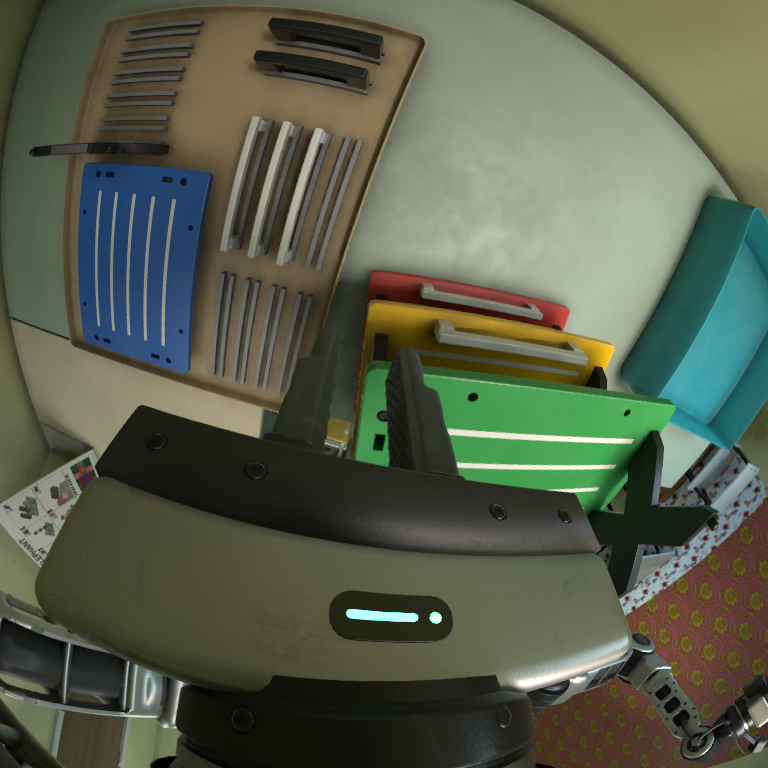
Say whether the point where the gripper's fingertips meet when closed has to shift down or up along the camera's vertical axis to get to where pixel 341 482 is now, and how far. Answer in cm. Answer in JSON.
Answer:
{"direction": "down", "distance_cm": 3.1}

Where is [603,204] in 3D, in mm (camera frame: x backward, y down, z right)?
(-315, -226, 276)

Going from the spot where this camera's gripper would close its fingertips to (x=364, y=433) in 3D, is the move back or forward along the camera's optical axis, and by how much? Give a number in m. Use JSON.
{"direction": "forward", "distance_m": 0.054}

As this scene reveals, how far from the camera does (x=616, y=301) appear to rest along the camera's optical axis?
1.273ft

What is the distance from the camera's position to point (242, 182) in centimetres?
27.5

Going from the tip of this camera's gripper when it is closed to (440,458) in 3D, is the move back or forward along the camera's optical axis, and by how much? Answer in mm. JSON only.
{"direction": "back", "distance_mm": 58}

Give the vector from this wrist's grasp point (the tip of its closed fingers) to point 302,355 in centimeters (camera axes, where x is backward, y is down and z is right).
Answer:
(-27.3, -2.5, -9.7)

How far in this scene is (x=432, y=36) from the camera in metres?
0.214

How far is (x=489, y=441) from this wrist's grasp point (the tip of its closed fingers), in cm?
11.2

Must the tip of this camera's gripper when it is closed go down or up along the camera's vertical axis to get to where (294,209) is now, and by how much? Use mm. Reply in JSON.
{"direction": "up", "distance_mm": 159}

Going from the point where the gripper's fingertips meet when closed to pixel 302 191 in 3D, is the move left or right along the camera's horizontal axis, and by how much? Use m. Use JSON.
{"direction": "left", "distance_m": 0.071}

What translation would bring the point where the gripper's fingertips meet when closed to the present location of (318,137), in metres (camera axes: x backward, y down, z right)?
(-0.099, -0.220, -0.053)

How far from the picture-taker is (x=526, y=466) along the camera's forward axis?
230mm

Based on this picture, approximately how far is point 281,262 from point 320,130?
0.464ft

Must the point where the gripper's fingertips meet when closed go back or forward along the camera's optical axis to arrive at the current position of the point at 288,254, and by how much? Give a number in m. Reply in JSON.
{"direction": "forward", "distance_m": 0.174}

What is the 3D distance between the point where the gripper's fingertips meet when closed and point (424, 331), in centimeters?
14.2

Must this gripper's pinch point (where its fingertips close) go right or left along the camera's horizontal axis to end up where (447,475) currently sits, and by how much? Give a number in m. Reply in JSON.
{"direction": "right", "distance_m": 0.026}

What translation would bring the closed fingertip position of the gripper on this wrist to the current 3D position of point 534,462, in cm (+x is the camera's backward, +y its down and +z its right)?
(-7.6, 7.1, 12.1)
